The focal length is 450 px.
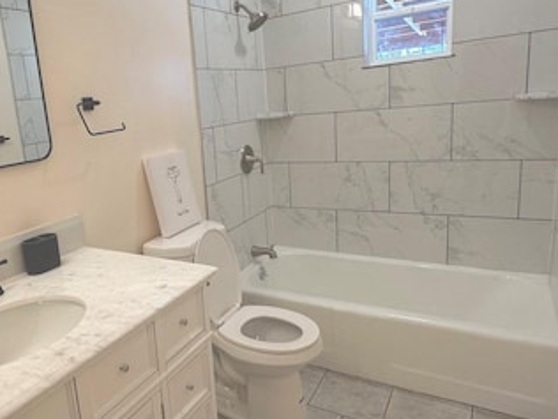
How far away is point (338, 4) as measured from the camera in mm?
2678

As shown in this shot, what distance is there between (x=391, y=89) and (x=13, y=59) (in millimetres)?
2048

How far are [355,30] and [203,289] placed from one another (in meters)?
1.95

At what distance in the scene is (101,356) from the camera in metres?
0.93

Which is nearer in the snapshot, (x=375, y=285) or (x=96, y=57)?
(x=96, y=57)

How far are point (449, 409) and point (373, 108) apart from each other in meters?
1.56

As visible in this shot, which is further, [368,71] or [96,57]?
[368,71]

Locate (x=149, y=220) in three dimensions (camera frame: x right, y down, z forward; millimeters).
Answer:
(-587, 47, 1903)

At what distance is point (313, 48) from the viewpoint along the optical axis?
9.12 ft

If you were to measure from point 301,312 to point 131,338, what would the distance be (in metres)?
1.48

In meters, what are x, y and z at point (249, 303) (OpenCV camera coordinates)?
(-0.19, 0.52, 2.53)

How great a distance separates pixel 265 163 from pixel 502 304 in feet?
4.88

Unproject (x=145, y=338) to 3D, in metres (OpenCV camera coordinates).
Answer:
(-0.34, 0.33, 1.09)

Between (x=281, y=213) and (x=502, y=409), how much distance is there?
153 cm

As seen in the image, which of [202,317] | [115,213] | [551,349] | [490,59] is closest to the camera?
[202,317]

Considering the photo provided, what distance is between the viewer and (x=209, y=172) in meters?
2.32

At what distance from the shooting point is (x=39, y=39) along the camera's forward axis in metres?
1.33

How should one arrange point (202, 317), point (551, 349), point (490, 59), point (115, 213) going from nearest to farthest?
1. point (202, 317)
2. point (115, 213)
3. point (551, 349)
4. point (490, 59)

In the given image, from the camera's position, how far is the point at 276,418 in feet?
6.44

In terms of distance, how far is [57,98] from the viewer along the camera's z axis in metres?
1.40

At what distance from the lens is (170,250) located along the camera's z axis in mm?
1805

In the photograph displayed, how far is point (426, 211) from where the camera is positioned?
2821 millimetres

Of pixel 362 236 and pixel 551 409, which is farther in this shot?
pixel 362 236
